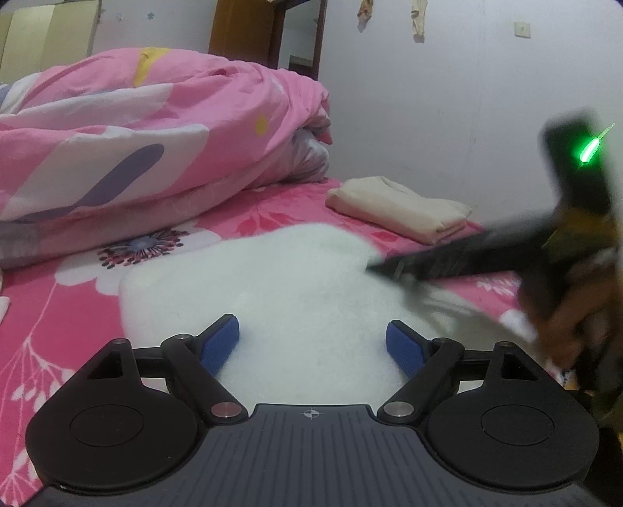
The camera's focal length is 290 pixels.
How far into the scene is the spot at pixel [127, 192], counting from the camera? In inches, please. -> Close to 12.3 in.
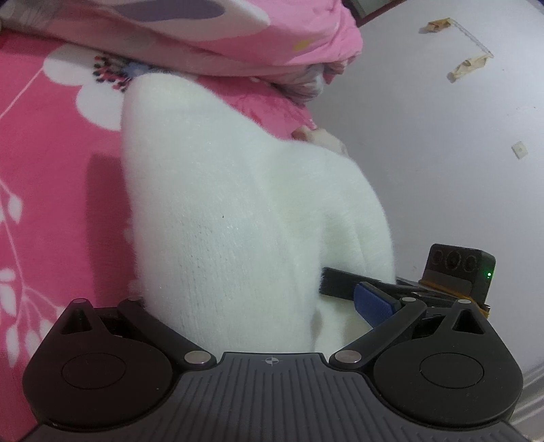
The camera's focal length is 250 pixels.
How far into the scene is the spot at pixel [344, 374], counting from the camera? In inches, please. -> Close to 2.1 in.
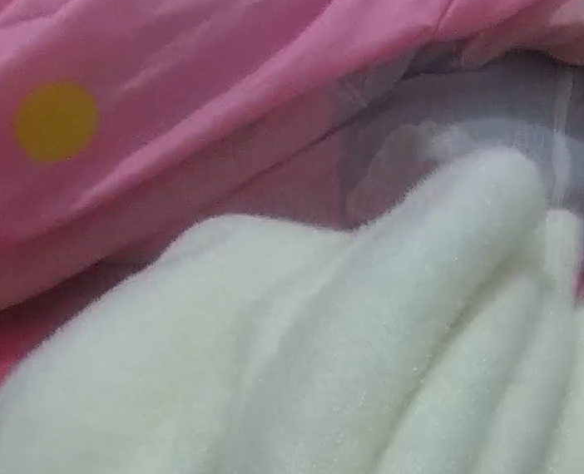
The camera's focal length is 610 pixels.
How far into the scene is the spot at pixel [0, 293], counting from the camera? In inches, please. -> Close to 16.2 in.
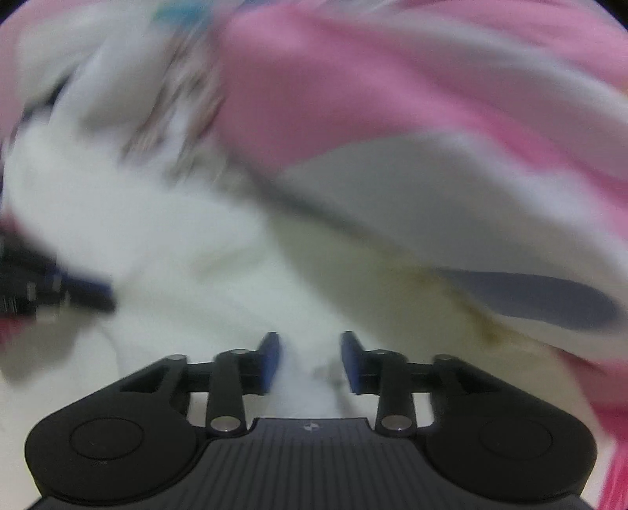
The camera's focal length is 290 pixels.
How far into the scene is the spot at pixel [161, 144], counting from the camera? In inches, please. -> Close to 11.7 in.
